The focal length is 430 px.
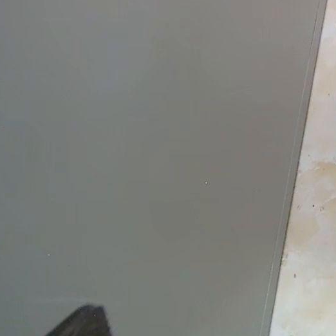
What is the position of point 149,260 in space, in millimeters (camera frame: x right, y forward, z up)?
(-4, 191, -32)

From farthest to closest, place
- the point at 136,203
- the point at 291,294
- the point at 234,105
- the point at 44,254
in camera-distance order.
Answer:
the point at 291,294 → the point at 234,105 → the point at 136,203 → the point at 44,254

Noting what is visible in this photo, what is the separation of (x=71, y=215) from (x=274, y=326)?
0.495 ft

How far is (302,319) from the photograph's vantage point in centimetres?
25.1

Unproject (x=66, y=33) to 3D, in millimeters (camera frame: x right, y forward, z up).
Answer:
(-31, 155, 42)

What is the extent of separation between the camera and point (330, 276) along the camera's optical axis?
24.4 centimetres

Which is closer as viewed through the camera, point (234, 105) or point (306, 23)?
point (234, 105)

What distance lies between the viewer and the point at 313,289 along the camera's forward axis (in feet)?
0.819

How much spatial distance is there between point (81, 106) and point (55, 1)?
0.033 meters

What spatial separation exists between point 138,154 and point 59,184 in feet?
0.105

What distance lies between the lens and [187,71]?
197 mm

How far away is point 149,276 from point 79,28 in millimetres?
93

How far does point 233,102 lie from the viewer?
22.2 cm

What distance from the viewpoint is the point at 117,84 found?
17.1 cm

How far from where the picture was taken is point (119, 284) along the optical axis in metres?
0.182

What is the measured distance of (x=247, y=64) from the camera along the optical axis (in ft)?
0.746

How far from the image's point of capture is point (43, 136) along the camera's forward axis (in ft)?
0.505

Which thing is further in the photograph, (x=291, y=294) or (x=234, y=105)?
(x=291, y=294)

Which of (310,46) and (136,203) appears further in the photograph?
(310,46)

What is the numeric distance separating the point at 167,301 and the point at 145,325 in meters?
0.013

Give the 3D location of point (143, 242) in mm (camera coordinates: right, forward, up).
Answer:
(-7, 188, -26)

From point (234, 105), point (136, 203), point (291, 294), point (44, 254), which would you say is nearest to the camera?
point (44, 254)

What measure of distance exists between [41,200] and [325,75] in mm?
195
